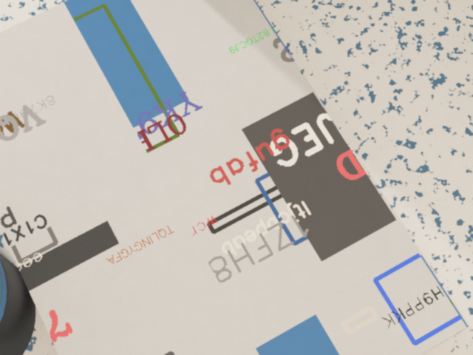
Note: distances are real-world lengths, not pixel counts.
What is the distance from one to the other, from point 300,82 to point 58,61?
110 millimetres

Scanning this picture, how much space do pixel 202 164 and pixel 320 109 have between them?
58 millimetres

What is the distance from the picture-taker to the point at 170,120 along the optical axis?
354 mm

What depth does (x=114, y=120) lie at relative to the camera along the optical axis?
13.97 inches

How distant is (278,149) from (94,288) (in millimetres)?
98

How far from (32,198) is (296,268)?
11.6cm

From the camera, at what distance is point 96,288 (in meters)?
0.329

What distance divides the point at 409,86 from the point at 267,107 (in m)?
0.070

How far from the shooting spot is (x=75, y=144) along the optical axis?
351 millimetres

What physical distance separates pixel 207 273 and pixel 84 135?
0.083 meters

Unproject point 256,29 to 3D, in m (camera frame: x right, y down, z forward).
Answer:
(0.009, -0.068, 0.369)

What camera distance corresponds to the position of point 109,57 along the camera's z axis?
36.5cm

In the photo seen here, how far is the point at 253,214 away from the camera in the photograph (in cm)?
33.8

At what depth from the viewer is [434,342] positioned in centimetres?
31.9

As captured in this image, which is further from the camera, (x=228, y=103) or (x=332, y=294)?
(x=228, y=103)

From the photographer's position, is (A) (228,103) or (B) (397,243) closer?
(B) (397,243)

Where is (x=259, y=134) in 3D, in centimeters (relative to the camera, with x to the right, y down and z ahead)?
(1.0, -1.9, 35.1)

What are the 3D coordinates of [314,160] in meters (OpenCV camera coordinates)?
(0.034, -0.007, 0.346)

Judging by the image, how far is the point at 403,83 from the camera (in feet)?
1.227

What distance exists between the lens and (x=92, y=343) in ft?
1.055

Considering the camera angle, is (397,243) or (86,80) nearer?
(397,243)
